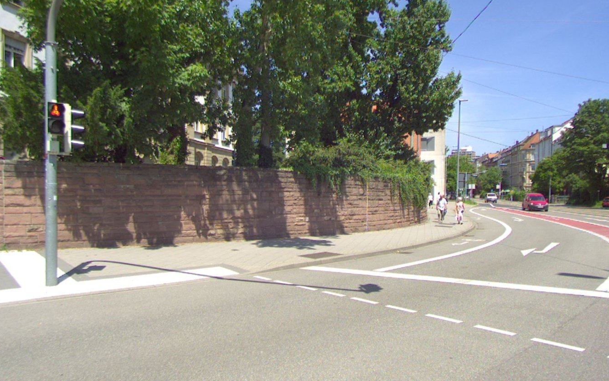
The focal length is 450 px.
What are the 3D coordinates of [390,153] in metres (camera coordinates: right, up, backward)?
(5.35, 2.22, -28.62)

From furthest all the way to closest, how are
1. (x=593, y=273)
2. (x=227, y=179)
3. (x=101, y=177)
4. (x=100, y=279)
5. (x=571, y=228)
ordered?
1. (x=571, y=228)
2. (x=227, y=179)
3. (x=101, y=177)
4. (x=593, y=273)
5. (x=100, y=279)

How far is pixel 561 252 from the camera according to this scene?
43.6ft

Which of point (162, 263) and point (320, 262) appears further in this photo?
point (320, 262)

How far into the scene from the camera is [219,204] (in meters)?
14.4

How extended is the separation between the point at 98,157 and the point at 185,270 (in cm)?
618

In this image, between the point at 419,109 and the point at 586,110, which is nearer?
the point at 419,109

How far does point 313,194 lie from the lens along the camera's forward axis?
16846 mm

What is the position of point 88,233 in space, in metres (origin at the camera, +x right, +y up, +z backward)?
(-6.06, -1.16, -12.37)

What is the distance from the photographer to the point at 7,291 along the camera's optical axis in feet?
23.8

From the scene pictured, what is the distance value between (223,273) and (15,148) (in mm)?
7016

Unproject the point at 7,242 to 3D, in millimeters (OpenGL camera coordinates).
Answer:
(-7876, -1317, -11572)

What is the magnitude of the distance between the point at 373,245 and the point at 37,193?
386 inches

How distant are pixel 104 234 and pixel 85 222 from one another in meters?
0.60

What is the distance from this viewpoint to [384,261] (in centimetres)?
1139

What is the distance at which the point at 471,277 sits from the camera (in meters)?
9.00

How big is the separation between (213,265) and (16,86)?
7.07 meters

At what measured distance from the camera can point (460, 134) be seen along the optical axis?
34.8 metres

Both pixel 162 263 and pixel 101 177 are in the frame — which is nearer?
pixel 162 263

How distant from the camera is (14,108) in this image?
1214 centimetres

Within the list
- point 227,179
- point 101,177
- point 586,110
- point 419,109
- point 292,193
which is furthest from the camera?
point 586,110

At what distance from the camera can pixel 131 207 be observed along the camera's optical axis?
42.4 feet

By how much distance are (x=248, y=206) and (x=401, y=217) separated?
32.2ft
